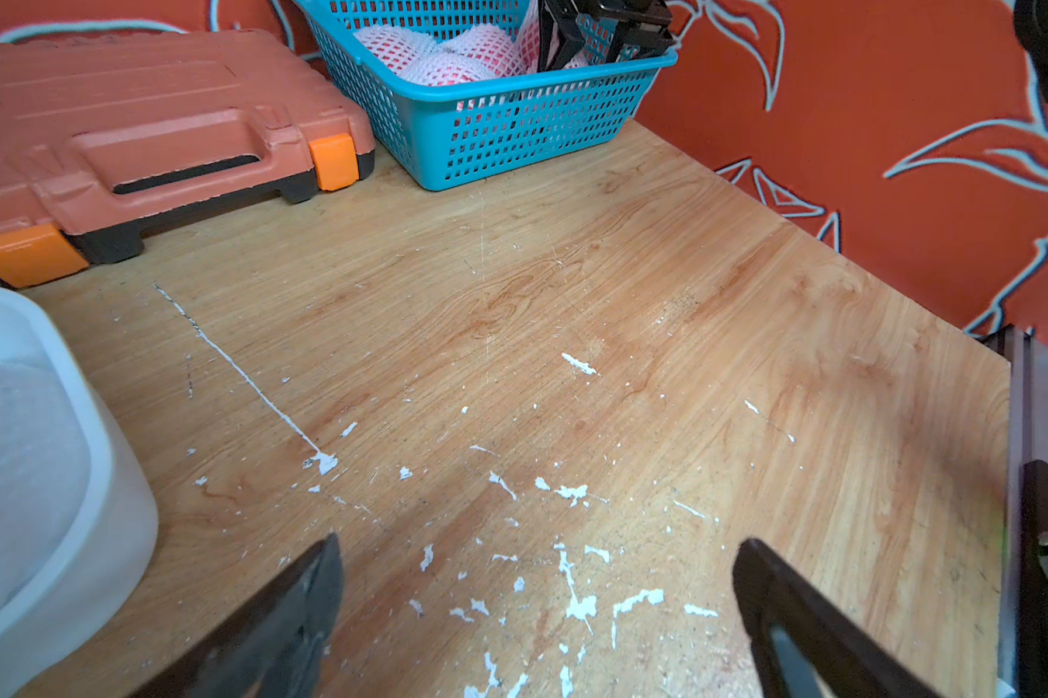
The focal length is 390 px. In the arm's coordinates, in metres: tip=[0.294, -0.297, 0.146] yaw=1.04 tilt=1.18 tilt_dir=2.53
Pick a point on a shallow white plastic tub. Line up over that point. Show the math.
Shallow white plastic tub: at (88, 545)
Where the gripper would land: (491, 626)
Error right in the picture ≈ -0.143 m
Error up in the picture ≈ 0.012 m
Picture right, in the arm's axes = (cos(yaw), sin(yaw)) = (cos(1.04), sin(1.04)) = (0.506, 0.862)
Picture up, in the arm's axes = (-sin(yaw), cos(yaw)) = (-0.862, 0.506)
Move = error right · picture right + error up · picture up = -0.143 · (0.506, 0.862) + 0.012 · (-0.862, 0.506) = (-0.083, -0.117) m
New position = tip + move = (0.294, -0.297) + (-0.083, -0.117) = (0.211, -0.414) m
Length of the move = √((-0.083)² + (-0.117)²) = 0.143 m
Lined up already (within 0.02 m)? 0.143 ≥ 0.02, so no
